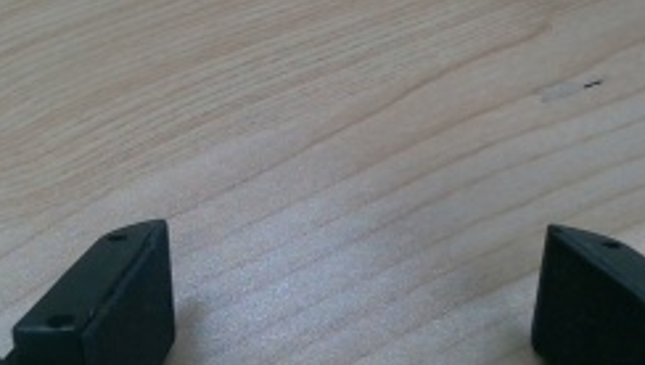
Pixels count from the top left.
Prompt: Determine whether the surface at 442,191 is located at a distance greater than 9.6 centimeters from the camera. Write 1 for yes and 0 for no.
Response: 1

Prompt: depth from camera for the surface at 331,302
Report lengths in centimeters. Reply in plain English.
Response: The surface at 331,302 has a depth from the camera of 10.9 centimeters.

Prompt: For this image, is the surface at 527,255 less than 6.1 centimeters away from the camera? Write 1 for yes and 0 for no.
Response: 0

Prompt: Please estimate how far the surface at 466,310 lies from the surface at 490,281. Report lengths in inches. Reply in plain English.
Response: Measured point to point, the surface at 466,310 and the surface at 490,281 are 0.3 inches apart.

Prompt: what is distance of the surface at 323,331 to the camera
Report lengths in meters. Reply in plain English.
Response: Relative to the camera, the surface at 323,331 sits at a depth of 0.106 meters.

